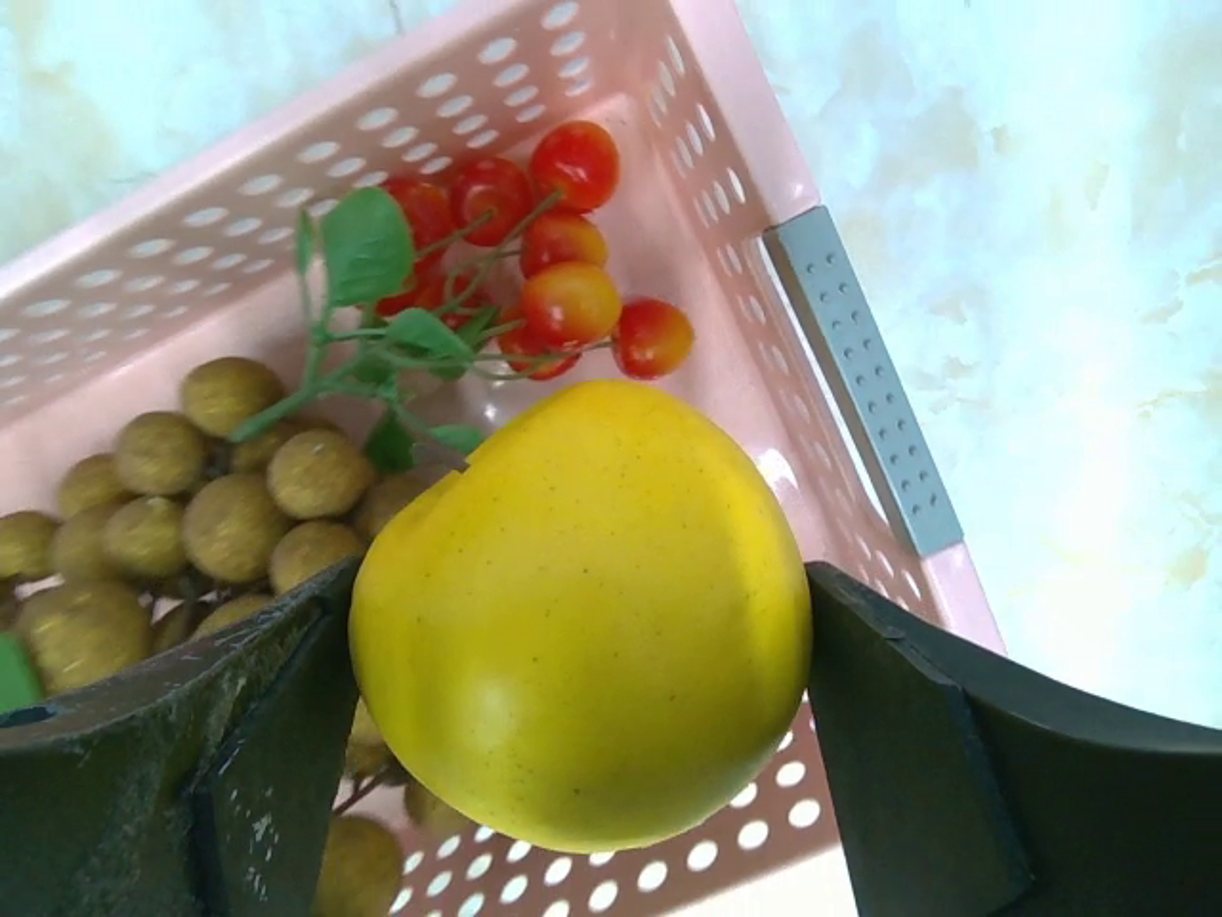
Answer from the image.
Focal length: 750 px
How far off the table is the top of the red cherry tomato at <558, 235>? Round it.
3 cm

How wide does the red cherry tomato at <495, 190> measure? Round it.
2 cm

